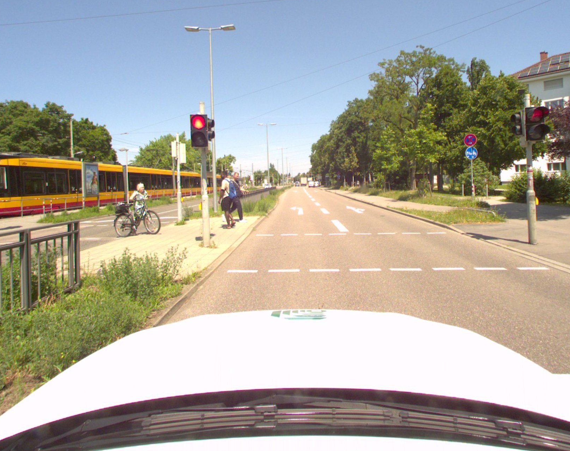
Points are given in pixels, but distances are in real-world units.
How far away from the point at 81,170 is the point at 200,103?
19057mm

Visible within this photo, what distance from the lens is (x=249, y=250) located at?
7.77 metres

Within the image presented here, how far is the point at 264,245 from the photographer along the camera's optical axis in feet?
27.7

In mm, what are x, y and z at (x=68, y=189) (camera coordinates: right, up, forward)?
(-13554, 2302, 21660)

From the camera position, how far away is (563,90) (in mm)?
40366

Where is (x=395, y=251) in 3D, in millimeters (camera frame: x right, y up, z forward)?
(2377, -527, 7338)

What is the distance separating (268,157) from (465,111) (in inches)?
863

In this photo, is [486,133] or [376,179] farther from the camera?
[376,179]

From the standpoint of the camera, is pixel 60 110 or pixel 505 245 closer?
pixel 505 245

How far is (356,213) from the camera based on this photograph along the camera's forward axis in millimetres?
16228

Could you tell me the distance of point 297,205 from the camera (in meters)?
21.7

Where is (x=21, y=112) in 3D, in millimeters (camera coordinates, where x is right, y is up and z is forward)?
(-41542, 17727, 53089)

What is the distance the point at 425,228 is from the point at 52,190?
2084 centimetres

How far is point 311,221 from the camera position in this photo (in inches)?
515

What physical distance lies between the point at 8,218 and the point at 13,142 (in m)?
43.5

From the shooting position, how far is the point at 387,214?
15.0 m

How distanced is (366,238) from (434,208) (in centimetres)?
872

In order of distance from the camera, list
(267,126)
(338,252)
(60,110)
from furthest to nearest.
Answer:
(60,110) → (267,126) → (338,252)

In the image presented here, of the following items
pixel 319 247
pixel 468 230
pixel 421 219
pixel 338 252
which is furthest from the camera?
pixel 421 219

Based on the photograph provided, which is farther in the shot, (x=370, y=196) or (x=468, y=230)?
(x=370, y=196)

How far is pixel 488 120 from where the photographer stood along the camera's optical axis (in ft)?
85.3

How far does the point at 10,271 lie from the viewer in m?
3.94

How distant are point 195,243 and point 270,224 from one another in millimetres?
4500
